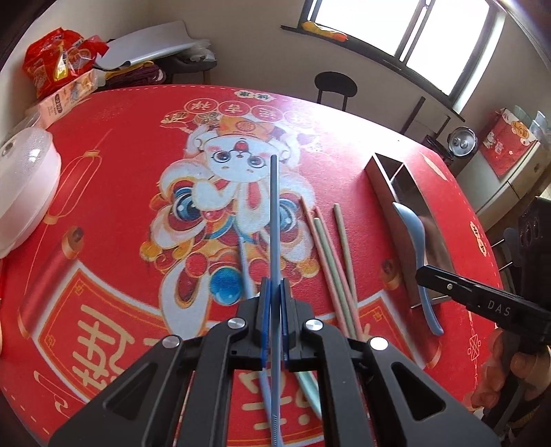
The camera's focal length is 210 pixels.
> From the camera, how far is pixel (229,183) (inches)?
11 in
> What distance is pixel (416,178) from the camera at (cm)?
43 cm
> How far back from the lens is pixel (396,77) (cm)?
93 cm
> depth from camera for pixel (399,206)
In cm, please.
19 cm
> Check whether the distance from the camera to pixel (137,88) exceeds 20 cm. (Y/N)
Y
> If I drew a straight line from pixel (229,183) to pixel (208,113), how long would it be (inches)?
8 in
